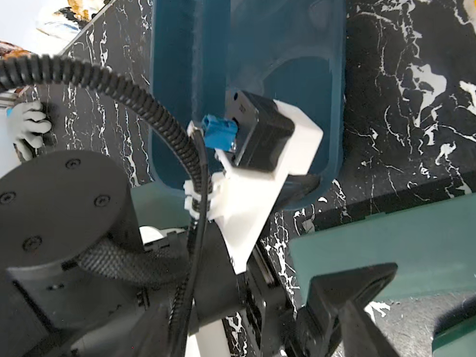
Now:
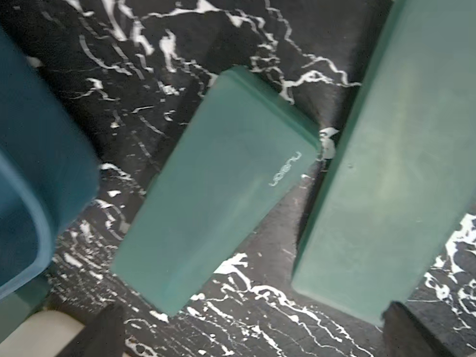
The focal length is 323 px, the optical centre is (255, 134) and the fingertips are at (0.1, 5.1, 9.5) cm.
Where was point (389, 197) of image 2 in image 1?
out of view
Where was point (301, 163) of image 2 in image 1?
out of view
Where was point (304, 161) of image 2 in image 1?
out of view
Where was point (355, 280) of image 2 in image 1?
out of view
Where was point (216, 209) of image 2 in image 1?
[413, 263]
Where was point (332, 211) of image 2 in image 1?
out of view
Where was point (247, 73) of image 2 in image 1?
out of view
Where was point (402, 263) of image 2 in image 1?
out of view
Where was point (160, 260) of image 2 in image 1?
[335, 265]
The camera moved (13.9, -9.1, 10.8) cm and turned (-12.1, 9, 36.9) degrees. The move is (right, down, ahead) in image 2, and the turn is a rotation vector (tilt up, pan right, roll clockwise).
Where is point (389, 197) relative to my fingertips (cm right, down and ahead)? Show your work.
Match in image 1: out of view, so can't triangulate
Depth ≈ 17.0 cm
Right of the camera ≈ 7.1 cm
Down from the camera ≈ 3.1 cm
Offset = (right, down, depth) - fingertips = (7.1, 3.1, 17.0) - (0.1, 5.1, 9.5) = (7.0, -2.0, 7.5) cm
Would closing now pinch that exact spot? no
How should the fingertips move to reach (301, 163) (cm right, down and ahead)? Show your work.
Match in image 1: out of view, so can't triangulate
Depth ≈ 17.8 cm
Right of the camera = (x - centre x) * depth / focal length = (301 - 255) * 17.8 / 323 = 2.5 cm
Down from the camera = (y - centre y) * depth / focal length = (163 - 134) * 17.8 / 323 = 1.6 cm
Offset = (right, down, depth) - fingertips = (2.5, 1.6, 17.8) - (0.1, 5.1, 9.5) = (2.4, -3.5, 8.3) cm
Would closing now pinch that exact spot? no
